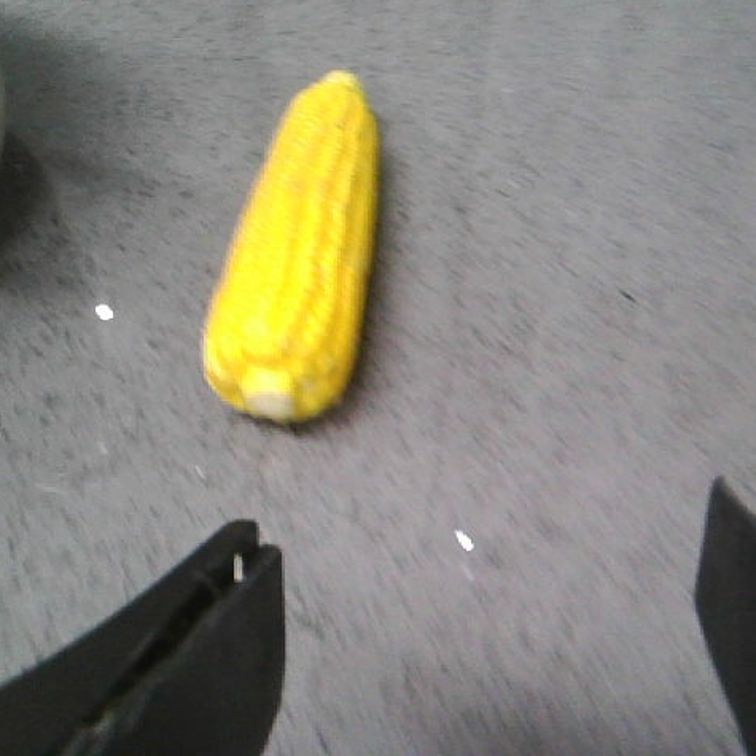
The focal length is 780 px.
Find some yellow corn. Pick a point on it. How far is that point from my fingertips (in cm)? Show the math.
Where the fingertips would meet: pixel (491, 570), depth ≈ 11.7 cm
Yellow corn: pixel (282, 327), depth ≈ 25.3 cm
Ahead = object depth - fingertip depth = 25.3 - 11.7 = 13.6 cm
Right of the fingertips ≈ -6.4 cm
Down from the fingertips ≈ -4.1 cm
Straight-line distance = √(ahead² + right² + down²) = √(13.6² + (-6.4)² + (-4.1)²) = 15.6 cm
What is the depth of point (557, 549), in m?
0.268
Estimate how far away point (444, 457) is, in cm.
28.4
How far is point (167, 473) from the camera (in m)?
0.269
